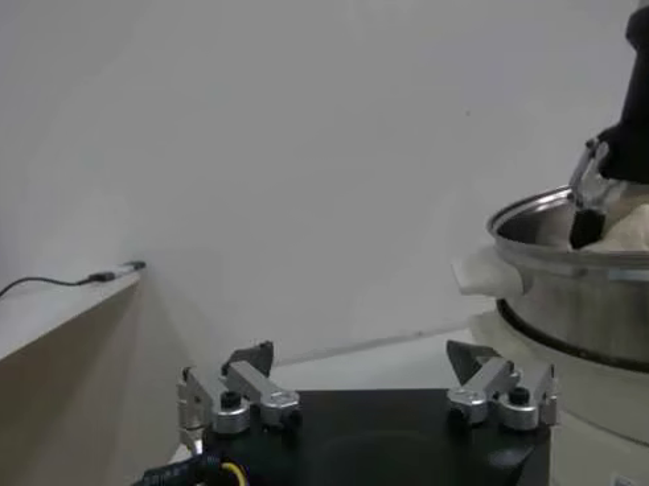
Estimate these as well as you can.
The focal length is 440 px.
pixel (61, 252) distance from viewpoint = 73.1 cm
spatial distance pixel (61, 252) to pixel (557, 138) = 80.1 cm
closest between pixel (25, 312) and pixel (157, 211) = Pixel (25, 312)
